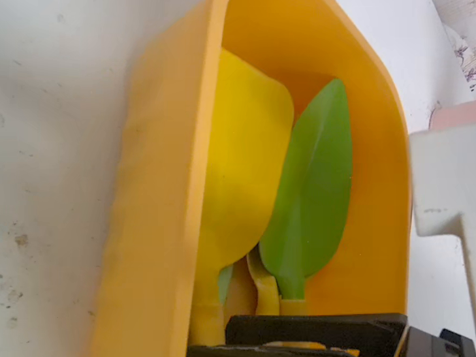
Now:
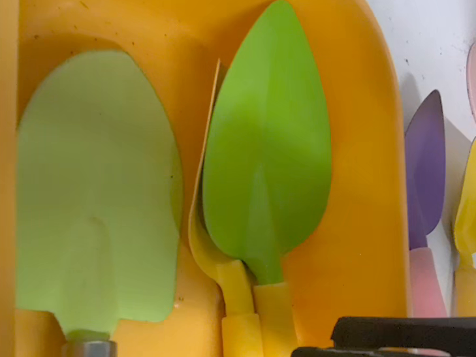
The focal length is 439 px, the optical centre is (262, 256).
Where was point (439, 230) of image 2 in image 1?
hidden
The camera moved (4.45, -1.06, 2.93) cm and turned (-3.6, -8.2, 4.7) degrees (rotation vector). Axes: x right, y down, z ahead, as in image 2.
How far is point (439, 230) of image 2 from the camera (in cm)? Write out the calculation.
In image 1: hidden, so can't triangulate
Depth ≈ 36.7 cm
